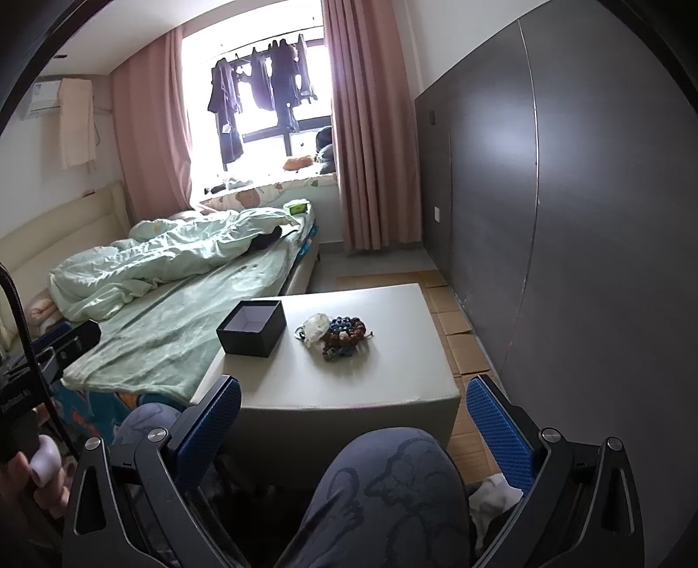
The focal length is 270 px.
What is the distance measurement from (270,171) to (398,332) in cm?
247.4

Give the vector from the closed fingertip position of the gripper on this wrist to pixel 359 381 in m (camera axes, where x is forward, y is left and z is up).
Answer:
(0.266, -0.011, -0.084)

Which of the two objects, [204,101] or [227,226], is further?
[204,101]

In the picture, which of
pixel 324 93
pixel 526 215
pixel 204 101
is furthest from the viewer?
pixel 324 93

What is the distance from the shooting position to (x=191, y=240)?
1241 mm

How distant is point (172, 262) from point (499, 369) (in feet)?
4.292

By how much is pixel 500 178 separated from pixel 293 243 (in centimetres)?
91.7

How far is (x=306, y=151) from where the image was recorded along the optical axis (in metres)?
2.510

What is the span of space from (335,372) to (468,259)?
3.109ft

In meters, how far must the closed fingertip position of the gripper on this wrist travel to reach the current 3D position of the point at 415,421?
0.275

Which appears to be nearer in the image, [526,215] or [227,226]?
[526,215]

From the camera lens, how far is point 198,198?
2.021 m

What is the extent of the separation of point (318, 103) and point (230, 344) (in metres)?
2.730

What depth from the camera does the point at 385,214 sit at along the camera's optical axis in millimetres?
1834

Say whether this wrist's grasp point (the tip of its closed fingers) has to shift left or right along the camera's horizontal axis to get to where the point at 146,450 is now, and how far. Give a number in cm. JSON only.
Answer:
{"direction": "left", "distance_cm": 6.1}

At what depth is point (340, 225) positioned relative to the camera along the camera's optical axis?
201.0 centimetres

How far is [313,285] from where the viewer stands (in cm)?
167.8

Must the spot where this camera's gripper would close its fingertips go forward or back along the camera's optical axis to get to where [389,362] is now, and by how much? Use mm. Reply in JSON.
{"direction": "forward", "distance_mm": 293}

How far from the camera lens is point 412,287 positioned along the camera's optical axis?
2.067ft

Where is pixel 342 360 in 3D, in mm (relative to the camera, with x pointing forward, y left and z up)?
(443, 16, -99)

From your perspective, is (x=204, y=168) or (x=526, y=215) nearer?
(x=526, y=215)

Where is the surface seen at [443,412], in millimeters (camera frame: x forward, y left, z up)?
(344, -129, -158)

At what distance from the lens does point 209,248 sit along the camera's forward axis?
3.104ft

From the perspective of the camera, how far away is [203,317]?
2.020ft

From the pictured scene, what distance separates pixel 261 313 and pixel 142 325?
430 mm

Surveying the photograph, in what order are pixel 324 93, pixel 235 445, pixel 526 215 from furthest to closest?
pixel 324 93 → pixel 526 215 → pixel 235 445

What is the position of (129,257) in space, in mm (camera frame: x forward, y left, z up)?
(1045, 1173, 231)
